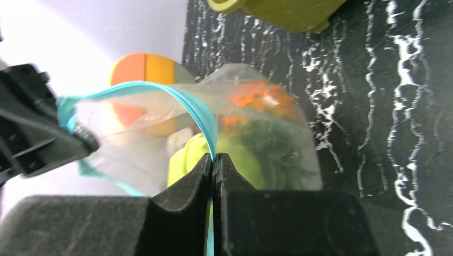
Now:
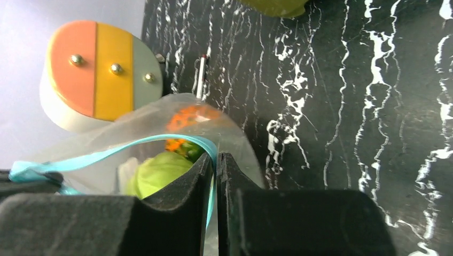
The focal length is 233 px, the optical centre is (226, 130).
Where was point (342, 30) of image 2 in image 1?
[366, 37]
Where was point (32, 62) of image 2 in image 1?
[94, 91]
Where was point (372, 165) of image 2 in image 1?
[408, 166]
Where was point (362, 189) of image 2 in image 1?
[398, 191]
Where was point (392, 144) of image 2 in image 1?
[427, 143]
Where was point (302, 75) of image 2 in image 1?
[330, 83]
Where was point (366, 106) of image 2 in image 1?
[396, 108]
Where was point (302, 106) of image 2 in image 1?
[332, 113]
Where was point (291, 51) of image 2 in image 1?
[318, 62]
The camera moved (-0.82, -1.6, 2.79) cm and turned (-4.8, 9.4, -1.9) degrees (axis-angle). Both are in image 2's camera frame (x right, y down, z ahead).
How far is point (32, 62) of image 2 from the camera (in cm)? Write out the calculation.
Same point in image 1: (94, 91)
Lens distortion: small
With the camera's turn undone = (94, 91) rotated by (4.8, -9.4, 1.9) degrees = (36, 59)
Shift in x = 36 - 32 = 4 px, too small to triangulate
Depth ≈ 61.4 cm
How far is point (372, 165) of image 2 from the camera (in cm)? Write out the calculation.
Same point in image 1: (408, 166)
Lens distortion: small
With the camera's turn undone = (408, 166) rotated by (4.8, -9.4, 1.9) degrees = (351, 148)
Shift in x = 351 - 372 = -21 px
Pixels from centre = 351 - 226 = 125 px
Depth = (focal length * move right - pixels from centre * move ahead) / shift = (233 * (-0.82) - 125 * 2.79) / (-21) = (-191.06 - 348.75) / (-21) = -539.81 / (-21) = 25.7 cm
